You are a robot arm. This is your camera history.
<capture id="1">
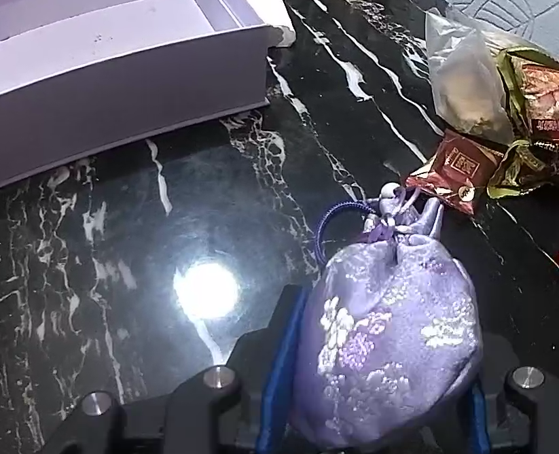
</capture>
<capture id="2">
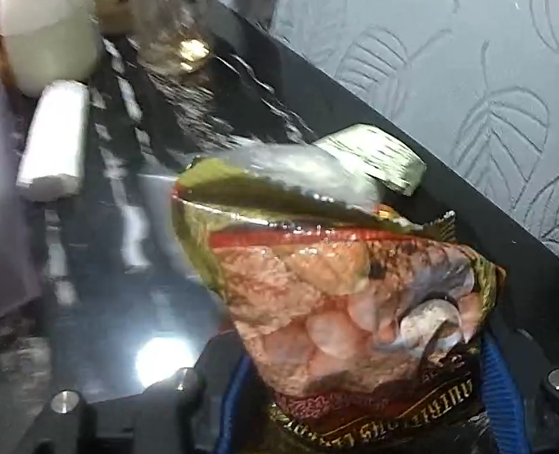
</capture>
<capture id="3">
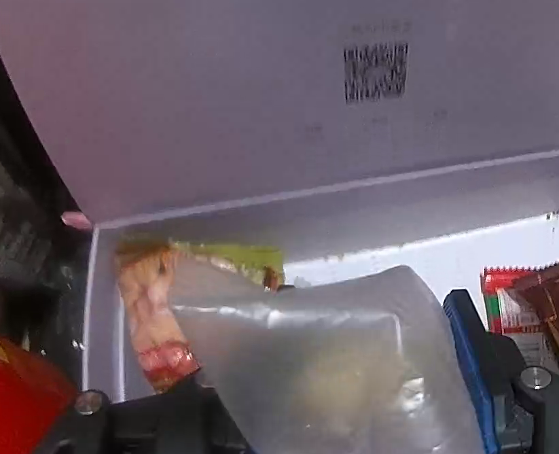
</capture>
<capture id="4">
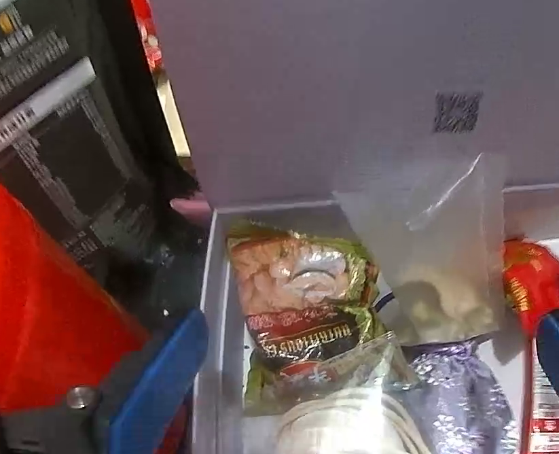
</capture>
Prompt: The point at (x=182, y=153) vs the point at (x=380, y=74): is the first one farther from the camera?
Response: Yes

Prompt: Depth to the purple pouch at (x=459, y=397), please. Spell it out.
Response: Fifteen centimetres

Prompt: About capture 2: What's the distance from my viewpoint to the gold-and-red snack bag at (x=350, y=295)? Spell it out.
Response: Seven centimetres

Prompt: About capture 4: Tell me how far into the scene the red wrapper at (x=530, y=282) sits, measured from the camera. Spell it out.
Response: Sixteen centimetres

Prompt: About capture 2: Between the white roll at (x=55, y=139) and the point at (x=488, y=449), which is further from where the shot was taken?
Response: The white roll at (x=55, y=139)

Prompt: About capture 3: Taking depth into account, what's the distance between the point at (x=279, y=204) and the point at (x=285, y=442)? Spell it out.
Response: Ten centimetres

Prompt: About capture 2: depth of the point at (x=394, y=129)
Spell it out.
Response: Thirty-two centimetres

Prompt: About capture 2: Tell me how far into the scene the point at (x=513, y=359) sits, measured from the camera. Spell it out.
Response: Eight centimetres

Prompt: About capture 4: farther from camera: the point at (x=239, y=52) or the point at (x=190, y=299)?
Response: The point at (x=190, y=299)

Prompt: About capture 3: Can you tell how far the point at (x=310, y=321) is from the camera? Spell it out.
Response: Seven centimetres

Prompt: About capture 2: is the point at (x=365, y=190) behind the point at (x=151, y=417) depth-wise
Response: Yes

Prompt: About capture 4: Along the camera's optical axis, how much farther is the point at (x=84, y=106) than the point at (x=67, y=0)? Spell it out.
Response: Three centimetres

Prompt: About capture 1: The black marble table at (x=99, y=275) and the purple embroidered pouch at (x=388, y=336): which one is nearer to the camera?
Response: The purple embroidered pouch

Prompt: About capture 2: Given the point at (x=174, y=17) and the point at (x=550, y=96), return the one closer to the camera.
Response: The point at (x=550, y=96)

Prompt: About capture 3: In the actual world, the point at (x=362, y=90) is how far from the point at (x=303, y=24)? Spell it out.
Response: Three centimetres

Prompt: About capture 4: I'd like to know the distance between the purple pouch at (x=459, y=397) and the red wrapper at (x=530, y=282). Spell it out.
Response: Six centimetres

